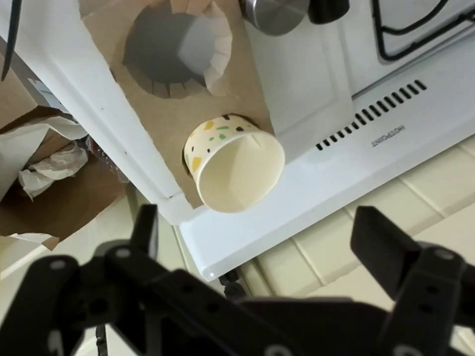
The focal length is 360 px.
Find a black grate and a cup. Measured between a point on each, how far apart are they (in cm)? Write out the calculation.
Black grate: pixel (368, 114), depth ≈ 49.1 cm
Cup: pixel (232, 152), depth ≈ 33.7 cm
Offset in the image plane ≈ 21.3 cm
Depth offset = 49.1 - 33.7 = 15.4 cm
Distance = √(offset in the image plane² + depth offset²) = √(21.3² + 15.4²) = 26.3 cm
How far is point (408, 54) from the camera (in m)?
0.489
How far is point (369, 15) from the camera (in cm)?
43.7
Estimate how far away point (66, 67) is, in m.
0.337
